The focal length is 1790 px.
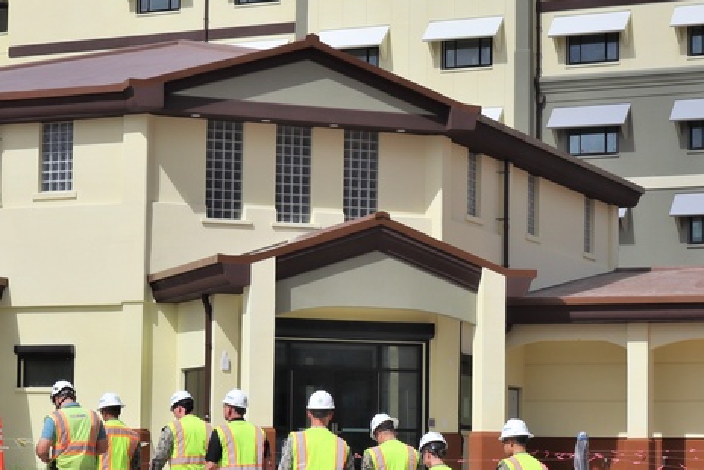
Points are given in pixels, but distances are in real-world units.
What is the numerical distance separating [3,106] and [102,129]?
85.1 inches

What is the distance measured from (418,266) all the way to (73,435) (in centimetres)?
1732

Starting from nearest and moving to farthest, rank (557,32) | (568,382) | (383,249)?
(383,249) → (568,382) → (557,32)

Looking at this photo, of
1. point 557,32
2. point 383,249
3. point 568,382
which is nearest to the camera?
point 383,249

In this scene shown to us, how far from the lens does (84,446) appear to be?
1700 centimetres

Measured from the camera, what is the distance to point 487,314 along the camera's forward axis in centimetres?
3438

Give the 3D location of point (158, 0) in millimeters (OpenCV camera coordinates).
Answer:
(-6870, -8318, 63938)

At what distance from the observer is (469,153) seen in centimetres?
3874

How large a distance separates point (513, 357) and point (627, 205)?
28.7 ft

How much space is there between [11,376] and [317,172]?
7.53 meters

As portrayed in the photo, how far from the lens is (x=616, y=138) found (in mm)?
58632

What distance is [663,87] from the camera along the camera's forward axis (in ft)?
191

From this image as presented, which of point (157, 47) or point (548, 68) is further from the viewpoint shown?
point (548, 68)

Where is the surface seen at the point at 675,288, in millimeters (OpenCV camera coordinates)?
(6974, 1161, 38600)

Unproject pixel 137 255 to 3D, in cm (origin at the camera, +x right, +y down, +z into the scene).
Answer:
(-423, 40, 3527)

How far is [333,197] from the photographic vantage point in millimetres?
36449

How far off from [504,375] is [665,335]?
4995 millimetres

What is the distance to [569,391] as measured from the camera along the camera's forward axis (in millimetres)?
39705

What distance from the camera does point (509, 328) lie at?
39.0m

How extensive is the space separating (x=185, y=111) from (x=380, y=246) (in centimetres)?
495

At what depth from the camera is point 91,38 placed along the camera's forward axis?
64984mm

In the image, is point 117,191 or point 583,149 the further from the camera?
point 583,149

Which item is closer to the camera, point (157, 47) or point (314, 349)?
point (314, 349)
